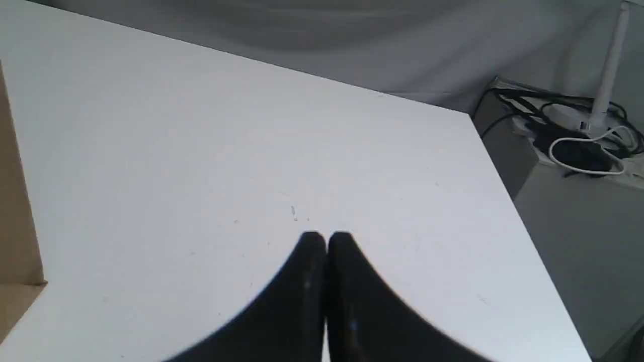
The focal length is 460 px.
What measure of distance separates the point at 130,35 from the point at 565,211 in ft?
2.443

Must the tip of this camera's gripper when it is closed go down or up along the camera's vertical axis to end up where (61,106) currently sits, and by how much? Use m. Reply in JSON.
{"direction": "up", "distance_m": 0.076}

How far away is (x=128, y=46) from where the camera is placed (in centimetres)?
58.9

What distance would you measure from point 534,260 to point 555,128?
446mm

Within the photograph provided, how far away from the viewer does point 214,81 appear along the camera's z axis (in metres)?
0.574

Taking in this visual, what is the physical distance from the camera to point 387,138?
0.574 metres

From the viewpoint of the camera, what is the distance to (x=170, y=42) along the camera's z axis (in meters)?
0.630

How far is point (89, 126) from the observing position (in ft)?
1.431

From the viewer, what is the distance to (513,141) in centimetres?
84.3

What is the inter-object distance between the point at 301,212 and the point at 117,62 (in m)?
0.307

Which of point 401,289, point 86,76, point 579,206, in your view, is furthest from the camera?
point 579,206

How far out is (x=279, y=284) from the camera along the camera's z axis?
3.42 inches

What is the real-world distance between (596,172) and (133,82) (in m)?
0.683

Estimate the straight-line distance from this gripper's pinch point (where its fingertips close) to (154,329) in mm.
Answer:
216

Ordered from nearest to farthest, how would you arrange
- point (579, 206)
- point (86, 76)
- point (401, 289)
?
1. point (401, 289)
2. point (86, 76)
3. point (579, 206)

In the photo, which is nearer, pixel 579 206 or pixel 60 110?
pixel 60 110

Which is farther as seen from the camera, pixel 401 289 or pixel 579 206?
pixel 579 206

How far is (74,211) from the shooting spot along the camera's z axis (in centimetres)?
34.9

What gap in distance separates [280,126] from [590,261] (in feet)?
2.178

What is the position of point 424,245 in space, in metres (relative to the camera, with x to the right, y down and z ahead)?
(0.091, 0.085, 0.425)

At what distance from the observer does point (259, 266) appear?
0.352 metres

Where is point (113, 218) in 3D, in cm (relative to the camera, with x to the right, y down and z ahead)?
(-16.3, 5.0, 35.3)

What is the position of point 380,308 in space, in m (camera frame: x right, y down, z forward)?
(0.009, 0.026, 0.078)

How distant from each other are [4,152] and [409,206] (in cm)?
34.8

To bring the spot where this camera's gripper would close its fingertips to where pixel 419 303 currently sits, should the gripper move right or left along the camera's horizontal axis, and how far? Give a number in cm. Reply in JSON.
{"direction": "right", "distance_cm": 7.4}

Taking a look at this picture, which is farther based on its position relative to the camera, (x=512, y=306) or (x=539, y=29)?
(x=539, y=29)

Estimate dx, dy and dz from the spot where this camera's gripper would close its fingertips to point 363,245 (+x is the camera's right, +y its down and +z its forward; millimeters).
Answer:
(33, 50, 282)
